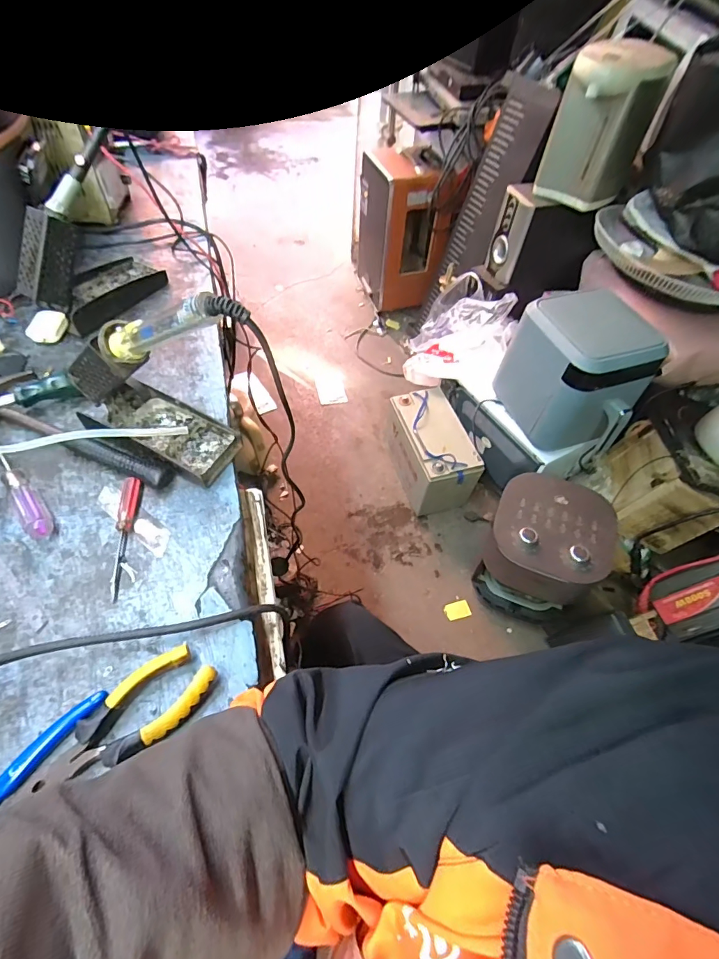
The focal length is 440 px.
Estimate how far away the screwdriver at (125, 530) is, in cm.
41.3
